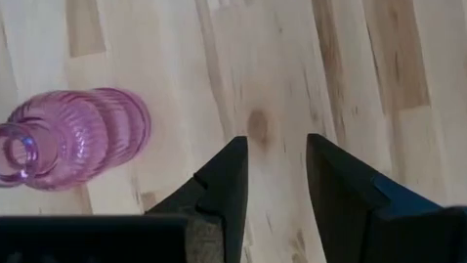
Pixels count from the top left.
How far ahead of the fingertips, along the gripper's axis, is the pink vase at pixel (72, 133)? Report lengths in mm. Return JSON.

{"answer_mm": 61}

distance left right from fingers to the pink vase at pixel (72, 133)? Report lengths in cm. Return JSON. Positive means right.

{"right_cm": -10.8}

